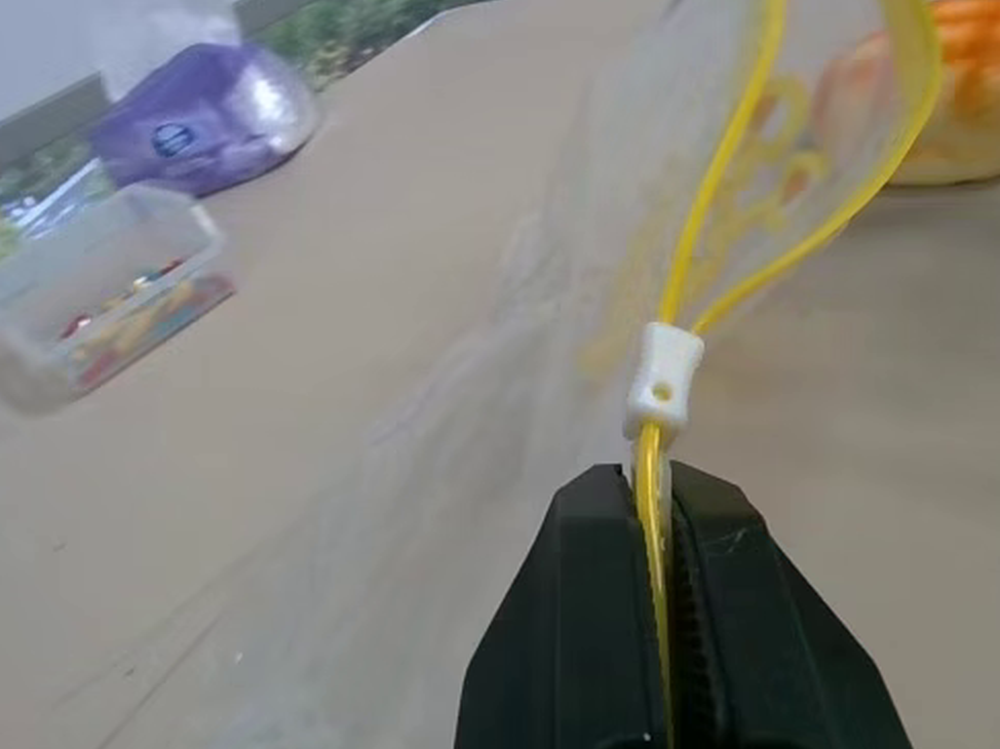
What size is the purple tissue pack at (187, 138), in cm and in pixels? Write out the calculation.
True span ≈ 13.2 cm
Opposite edges: (122, 186), (286, 66)
Apparent span = sqrt((286 - 122)^2 + (186 - 66)^2) = 203 px
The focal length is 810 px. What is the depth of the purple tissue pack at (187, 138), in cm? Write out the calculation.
Depth = focal length * true span / apparent span = 810 * 13.2 / 203 = 52.7 cm
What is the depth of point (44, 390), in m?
0.356
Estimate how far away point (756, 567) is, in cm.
7.2
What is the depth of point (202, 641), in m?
0.198
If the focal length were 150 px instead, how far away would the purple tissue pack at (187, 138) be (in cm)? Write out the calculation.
Depth = focal length * true span / apparent span = 150 * 13.2 / 203 = 9.8 cm
